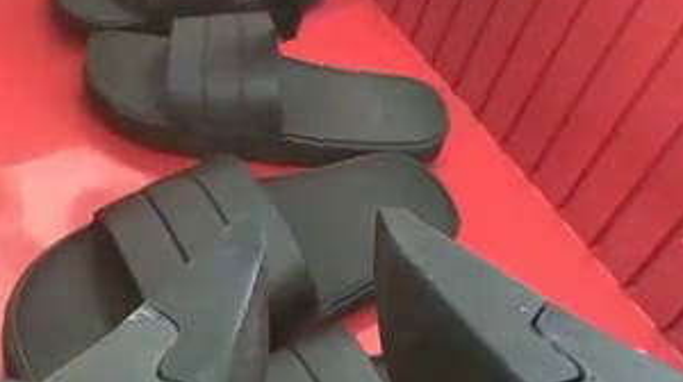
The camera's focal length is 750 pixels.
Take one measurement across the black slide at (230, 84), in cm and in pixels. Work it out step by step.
True size ≈ 23.8 cm
Edge pixels: (86, 72), (444, 104)
Apparent size = sqrt((444 - 86)^2 + (104 - 72)^2) = 359 px
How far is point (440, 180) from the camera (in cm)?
44.5
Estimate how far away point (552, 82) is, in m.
0.471
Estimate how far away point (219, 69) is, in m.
0.444
